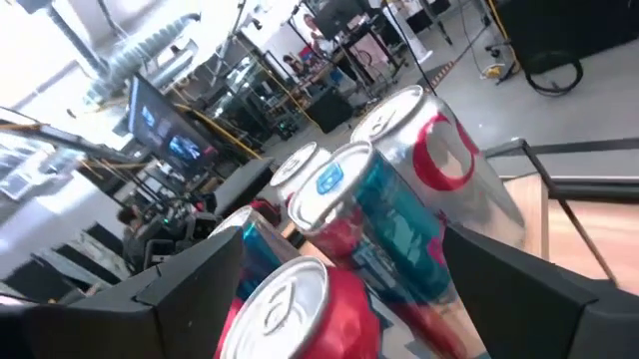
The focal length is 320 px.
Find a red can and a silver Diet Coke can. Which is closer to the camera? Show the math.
Red can: at (312, 315), depth ≈ 11.7 cm
Silver Diet Coke can: at (312, 155), depth ≈ 29.6 cm
Depths: 11.7 < 29.6
Closer: red can
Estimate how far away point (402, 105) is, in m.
0.193
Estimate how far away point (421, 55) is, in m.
4.668
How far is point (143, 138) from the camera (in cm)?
138.7
